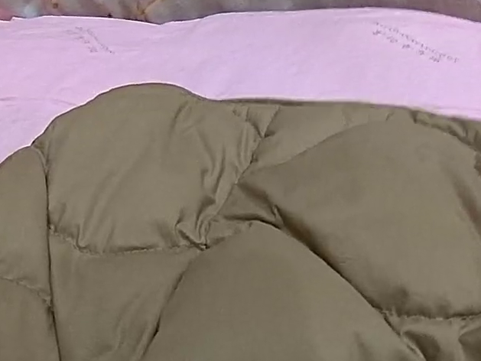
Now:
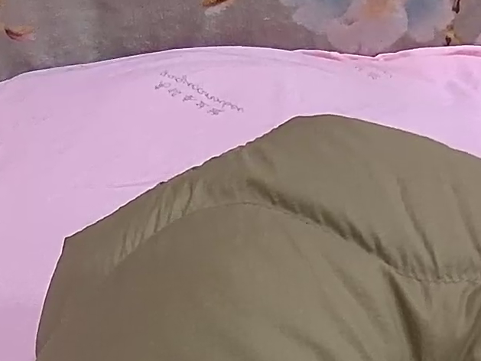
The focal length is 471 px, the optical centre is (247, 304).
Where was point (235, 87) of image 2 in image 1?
[442, 43]
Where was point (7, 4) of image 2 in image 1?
out of view
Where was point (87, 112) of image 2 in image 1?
[311, 46]
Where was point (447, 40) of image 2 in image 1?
out of view
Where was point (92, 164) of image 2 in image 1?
[338, 85]
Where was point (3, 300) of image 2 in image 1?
hidden
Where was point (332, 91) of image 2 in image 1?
out of view
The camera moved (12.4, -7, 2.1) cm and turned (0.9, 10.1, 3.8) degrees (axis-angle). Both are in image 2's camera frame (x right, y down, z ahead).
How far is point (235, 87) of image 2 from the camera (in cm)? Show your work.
In image 1: (442, 43)
Lens distortion: too large to triangulate
Depth ≈ 42.2 cm
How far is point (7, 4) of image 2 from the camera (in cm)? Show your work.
In image 1: out of view, so can't triangulate
Depth ≈ 42.3 cm
